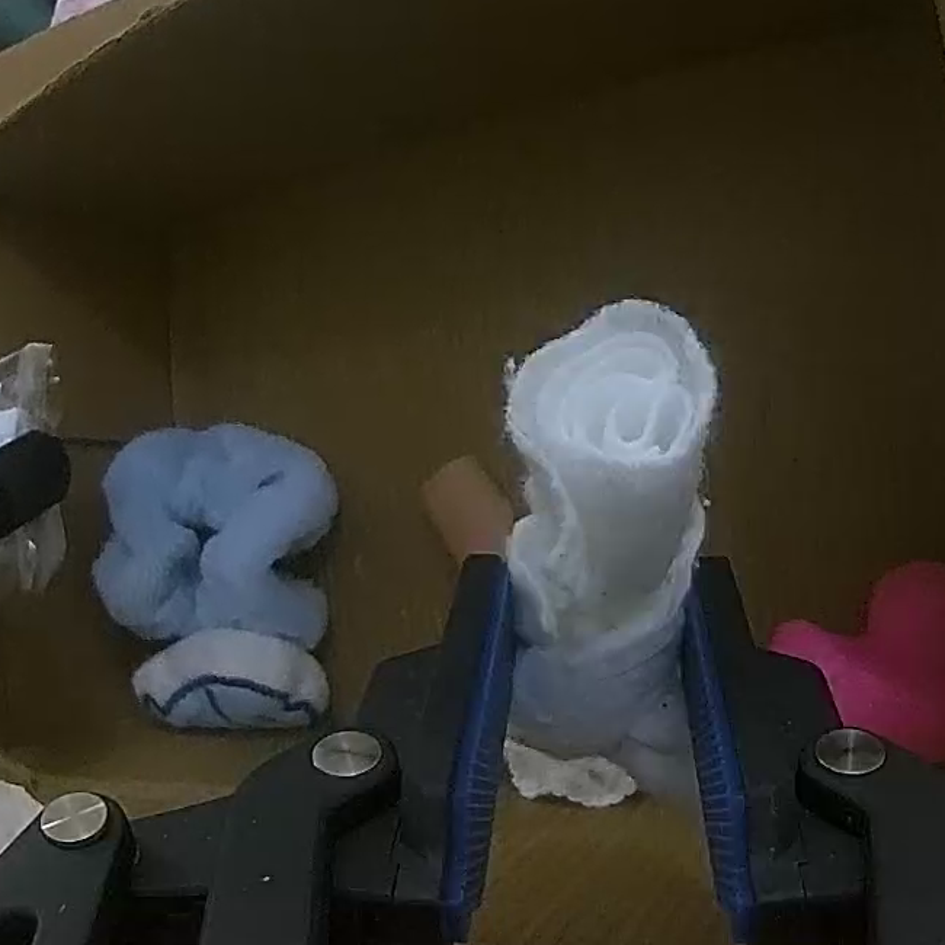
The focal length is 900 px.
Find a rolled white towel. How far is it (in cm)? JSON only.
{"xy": [615, 458], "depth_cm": 8.8}
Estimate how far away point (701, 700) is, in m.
0.09
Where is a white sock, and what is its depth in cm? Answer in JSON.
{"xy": [233, 684], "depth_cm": 22.9}
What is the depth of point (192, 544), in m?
0.25
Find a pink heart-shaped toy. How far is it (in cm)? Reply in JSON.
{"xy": [891, 654], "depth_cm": 16.6}
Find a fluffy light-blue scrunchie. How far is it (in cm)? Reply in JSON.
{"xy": [215, 531], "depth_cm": 25.1}
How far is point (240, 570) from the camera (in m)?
0.24
